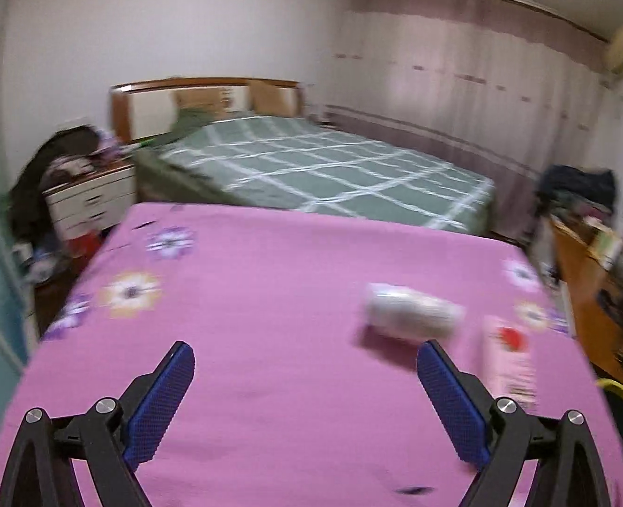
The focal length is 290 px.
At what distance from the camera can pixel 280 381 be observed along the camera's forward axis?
0.204 m

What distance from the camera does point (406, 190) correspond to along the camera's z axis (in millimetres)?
1224

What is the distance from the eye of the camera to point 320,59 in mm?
2807

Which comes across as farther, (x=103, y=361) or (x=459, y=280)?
(x=459, y=280)

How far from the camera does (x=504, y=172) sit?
229.2cm

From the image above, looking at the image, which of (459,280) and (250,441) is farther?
(459,280)

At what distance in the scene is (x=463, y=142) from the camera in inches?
98.49

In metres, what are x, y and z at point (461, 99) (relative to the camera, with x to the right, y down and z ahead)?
(1.532, -1.582, 2.350)

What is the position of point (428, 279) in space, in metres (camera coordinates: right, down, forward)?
(0.145, 0.031, 0.335)

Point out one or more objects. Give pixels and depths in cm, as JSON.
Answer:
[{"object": "pink carton", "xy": [508, 362], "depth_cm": 18.6}, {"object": "white nightstand", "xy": [91, 203], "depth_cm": 135.0}, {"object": "pink flowered cloth", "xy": [257, 334], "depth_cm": 24.1}, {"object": "white bottle", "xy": [412, 318], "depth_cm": 22.8}]

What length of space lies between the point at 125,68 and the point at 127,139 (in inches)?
22.23

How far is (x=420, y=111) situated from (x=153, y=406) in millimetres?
3273

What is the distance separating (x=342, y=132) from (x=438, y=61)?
1.391 m

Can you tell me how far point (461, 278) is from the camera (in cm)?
34.4

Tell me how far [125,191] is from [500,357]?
1.946 meters

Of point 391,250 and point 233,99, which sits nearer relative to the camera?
point 391,250

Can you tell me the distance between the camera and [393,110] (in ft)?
9.322

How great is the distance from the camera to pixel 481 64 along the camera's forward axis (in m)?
2.047
